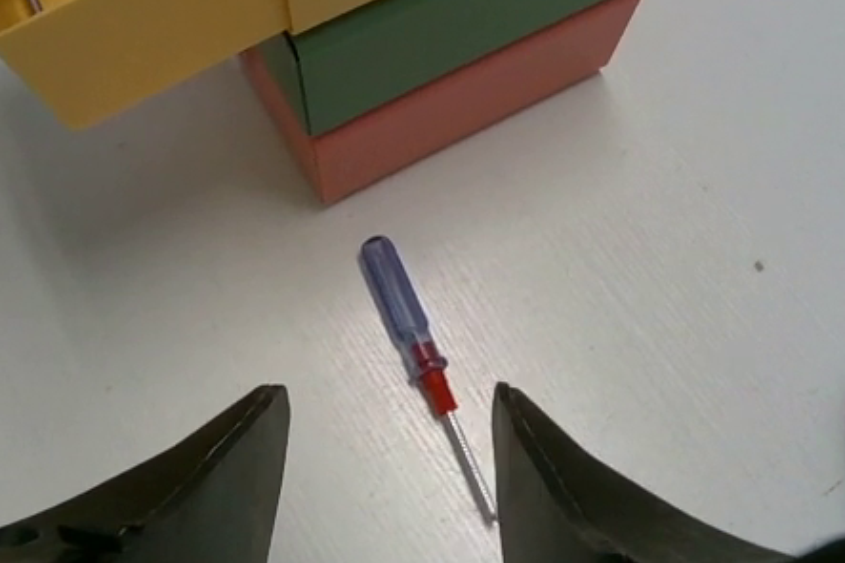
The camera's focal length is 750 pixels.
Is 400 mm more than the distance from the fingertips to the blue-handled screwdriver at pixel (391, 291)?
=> Yes
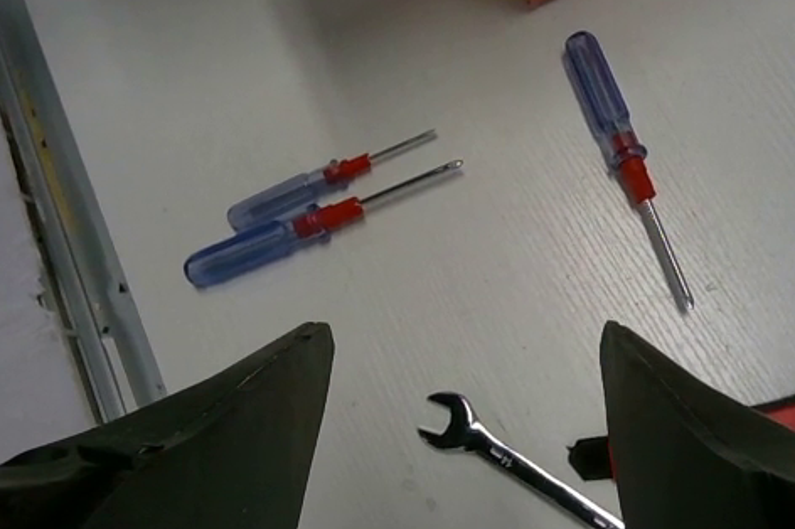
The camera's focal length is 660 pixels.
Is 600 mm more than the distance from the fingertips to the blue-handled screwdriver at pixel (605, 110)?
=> Yes
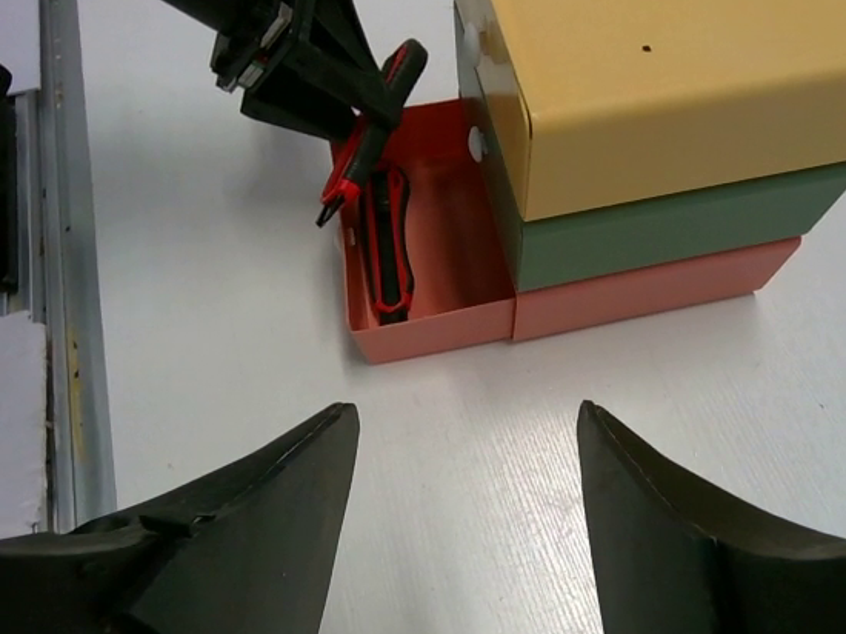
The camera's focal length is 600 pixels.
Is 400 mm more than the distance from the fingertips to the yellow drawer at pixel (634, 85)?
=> Yes
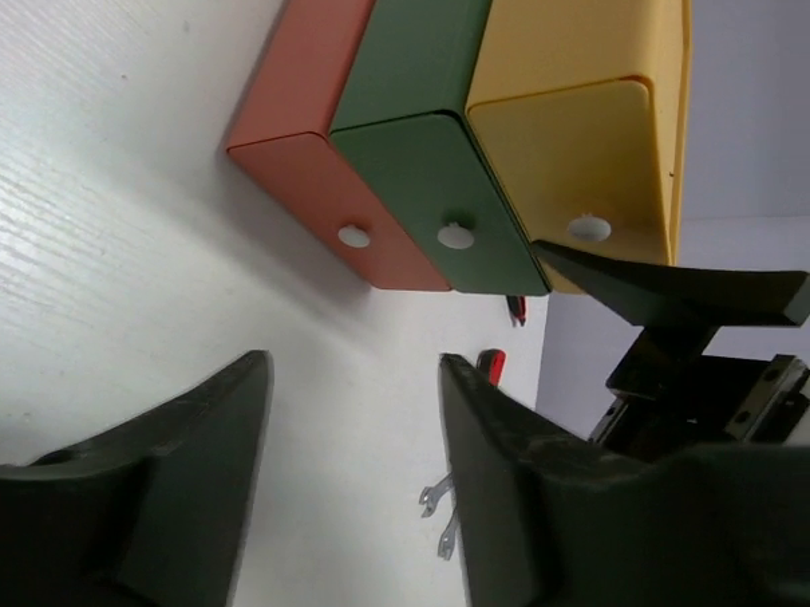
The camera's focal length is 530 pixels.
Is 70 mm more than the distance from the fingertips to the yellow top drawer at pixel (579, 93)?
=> No
